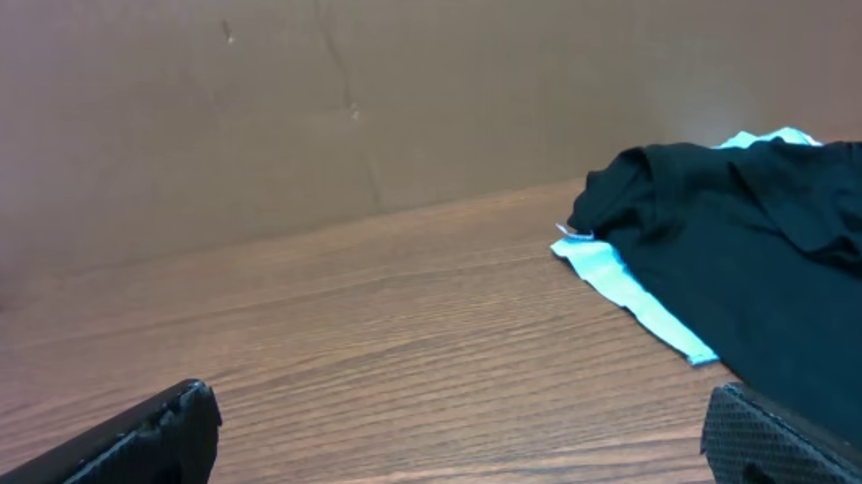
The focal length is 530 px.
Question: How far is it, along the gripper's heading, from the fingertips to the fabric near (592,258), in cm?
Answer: Roughly 32.3cm.

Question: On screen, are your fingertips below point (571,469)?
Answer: No.

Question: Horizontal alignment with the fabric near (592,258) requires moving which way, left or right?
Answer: Right.

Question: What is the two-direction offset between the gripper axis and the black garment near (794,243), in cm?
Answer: 23.5cm to the right; 9.9cm down.

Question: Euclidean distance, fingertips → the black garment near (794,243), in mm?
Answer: Roughly 364mm.

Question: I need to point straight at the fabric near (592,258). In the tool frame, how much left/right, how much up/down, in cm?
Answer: 11.0cm to the right; 14.6cm down.

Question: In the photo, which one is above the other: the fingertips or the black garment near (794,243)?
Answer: The black garment near (794,243).

